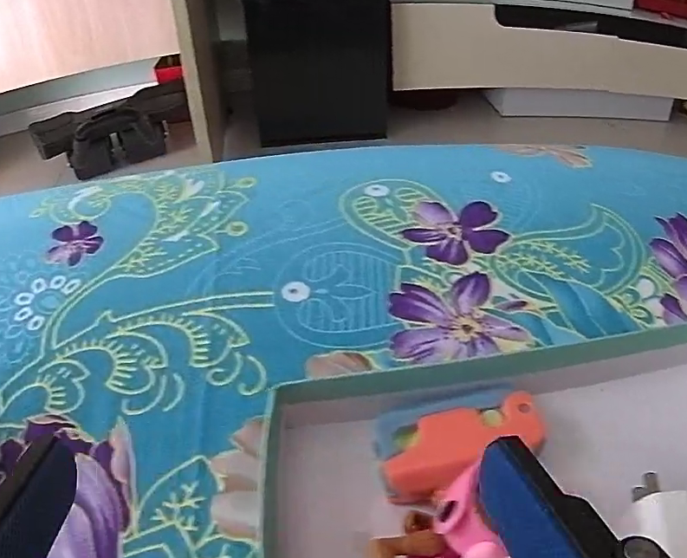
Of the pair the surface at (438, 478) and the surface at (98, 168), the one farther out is the surface at (98, 168).
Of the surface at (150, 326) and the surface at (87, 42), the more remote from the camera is the surface at (87, 42).
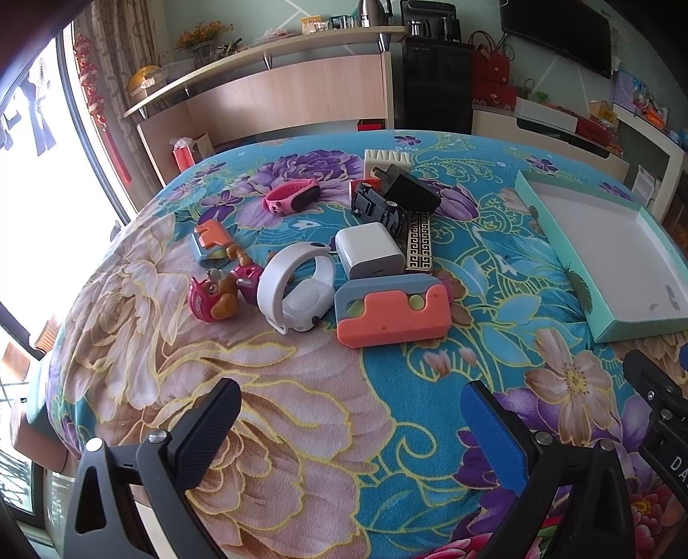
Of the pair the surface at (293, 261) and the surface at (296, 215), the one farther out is the surface at (296, 215).
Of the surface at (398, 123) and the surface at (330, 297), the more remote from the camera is the surface at (398, 123).
